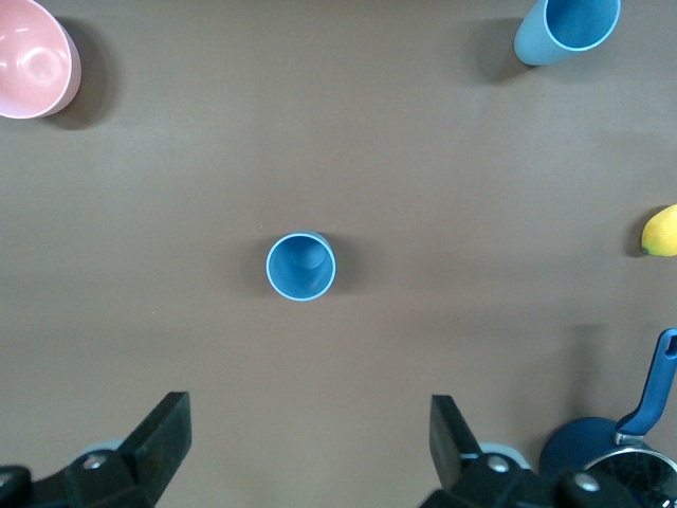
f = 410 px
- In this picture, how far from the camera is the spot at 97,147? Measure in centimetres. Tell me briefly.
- Estimated at 53.9 centimetres.
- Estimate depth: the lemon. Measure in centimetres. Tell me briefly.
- Estimated at 52.6 centimetres.
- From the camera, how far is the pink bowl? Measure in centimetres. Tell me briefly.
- Roughly 50.6 centimetres.
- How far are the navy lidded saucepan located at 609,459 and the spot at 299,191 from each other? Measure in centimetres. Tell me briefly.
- Looks like 54.2 centimetres.
